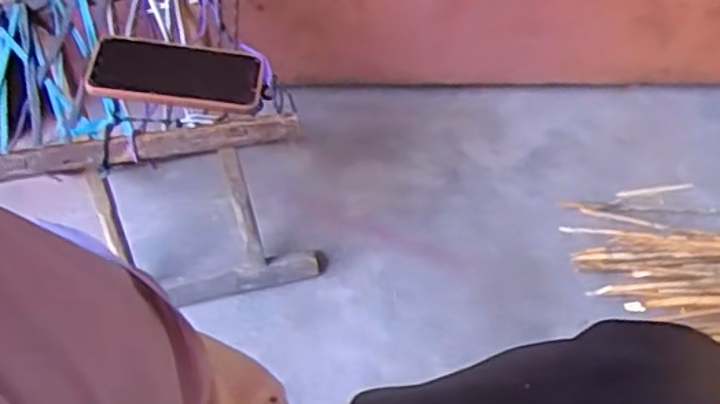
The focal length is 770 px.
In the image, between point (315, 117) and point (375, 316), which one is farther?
point (315, 117)

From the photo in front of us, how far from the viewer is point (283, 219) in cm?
104.7

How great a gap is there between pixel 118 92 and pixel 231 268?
0.992ft

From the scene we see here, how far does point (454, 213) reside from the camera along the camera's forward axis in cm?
104.5

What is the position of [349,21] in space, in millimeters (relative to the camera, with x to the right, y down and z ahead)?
(-13, -237, 1005)

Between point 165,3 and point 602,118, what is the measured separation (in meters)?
0.639

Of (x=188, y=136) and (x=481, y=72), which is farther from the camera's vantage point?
(x=481, y=72)

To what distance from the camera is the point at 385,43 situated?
1.046 m

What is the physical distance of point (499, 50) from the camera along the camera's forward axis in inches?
41.98

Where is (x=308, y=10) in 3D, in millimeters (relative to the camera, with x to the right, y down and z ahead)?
(-66, -244, 977)

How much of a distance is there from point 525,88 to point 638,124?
6.72 inches

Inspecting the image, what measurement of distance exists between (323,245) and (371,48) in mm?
279

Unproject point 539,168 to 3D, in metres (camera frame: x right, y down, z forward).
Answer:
(0.252, -0.047, 1.079)

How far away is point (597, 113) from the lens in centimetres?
112.0

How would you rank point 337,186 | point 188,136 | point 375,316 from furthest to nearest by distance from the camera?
point 337,186, point 375,316, point 188,136

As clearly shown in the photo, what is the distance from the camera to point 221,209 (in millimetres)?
1058

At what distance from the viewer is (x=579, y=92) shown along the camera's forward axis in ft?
3.720

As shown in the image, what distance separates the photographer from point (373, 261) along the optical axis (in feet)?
3.297

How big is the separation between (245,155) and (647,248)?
559 millimetres

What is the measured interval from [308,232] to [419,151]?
0.199 metres

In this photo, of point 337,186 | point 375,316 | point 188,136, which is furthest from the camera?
point 337,186

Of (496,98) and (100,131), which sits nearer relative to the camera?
(100,131)

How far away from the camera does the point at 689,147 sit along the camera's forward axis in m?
1.105
